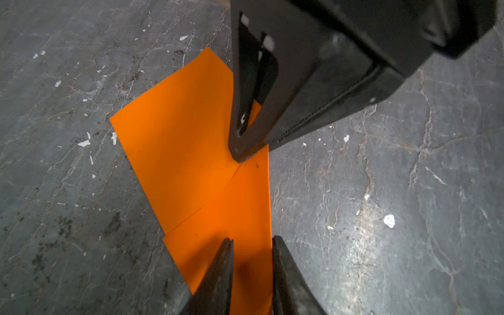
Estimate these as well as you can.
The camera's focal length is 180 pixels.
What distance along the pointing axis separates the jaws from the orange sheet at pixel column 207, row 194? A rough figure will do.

Roughly 3 centimetres

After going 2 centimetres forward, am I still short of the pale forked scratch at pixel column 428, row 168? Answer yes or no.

Yes

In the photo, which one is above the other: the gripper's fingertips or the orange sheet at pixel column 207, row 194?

The orange sheet at pixel column 207, row 194

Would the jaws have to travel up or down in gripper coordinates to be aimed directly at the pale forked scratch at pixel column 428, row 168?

Up

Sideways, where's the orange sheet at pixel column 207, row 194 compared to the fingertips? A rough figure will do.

3 centimetres left

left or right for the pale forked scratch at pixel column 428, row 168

Right

